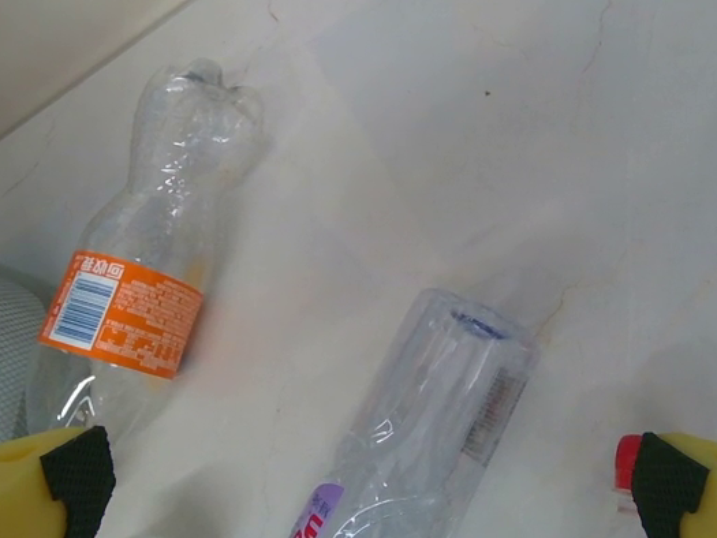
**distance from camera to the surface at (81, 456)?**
8.7 centimetres

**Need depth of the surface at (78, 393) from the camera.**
26.0 centimetres

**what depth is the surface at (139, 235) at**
28.1 centimetres

